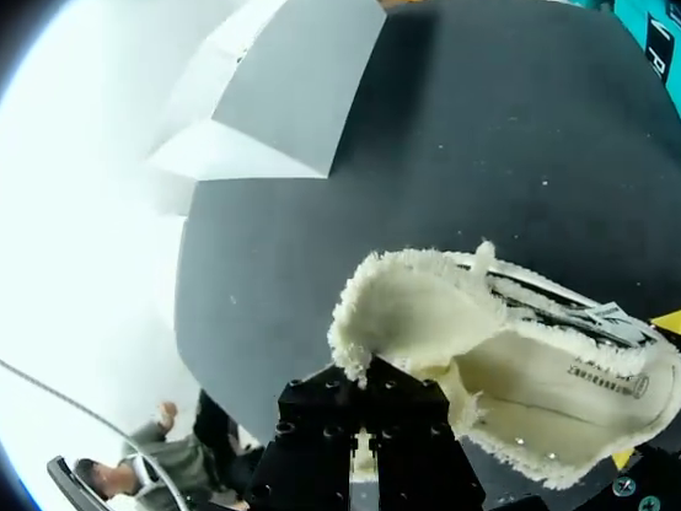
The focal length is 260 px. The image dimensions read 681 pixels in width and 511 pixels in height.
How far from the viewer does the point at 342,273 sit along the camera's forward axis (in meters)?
0.239

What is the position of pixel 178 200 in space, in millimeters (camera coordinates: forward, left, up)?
(1144, 845, 289)

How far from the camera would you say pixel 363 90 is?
0.256m

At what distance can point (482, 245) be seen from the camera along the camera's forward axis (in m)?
0.162

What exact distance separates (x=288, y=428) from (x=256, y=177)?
0.333 m

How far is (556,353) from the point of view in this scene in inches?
4.47

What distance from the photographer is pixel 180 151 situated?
254 mm

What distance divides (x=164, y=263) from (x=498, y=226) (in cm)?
128.9

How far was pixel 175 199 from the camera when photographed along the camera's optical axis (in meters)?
1.124

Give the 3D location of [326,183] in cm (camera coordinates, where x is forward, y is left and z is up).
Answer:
(26.6, 1.5, 7.5)

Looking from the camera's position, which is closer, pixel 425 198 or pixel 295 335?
pixel 425 198

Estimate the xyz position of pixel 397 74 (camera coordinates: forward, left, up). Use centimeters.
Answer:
(23.2, -5.8, 20.2)

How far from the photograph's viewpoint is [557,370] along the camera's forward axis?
112 mm

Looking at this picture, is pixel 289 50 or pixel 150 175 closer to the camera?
pixel 289 50

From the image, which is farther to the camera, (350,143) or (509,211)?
(350,143)

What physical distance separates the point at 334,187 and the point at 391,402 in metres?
0.221

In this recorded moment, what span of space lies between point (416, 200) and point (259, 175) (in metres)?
0.213

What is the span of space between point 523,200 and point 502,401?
0.147 meters

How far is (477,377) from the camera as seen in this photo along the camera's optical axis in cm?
14.6

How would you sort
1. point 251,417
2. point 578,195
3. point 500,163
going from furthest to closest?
1. point 251,417
2. point 500,163
3. point 578,195

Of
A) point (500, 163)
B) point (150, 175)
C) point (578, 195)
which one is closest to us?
point (578, 195)

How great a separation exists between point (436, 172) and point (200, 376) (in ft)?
1.682

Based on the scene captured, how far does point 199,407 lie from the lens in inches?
37.42
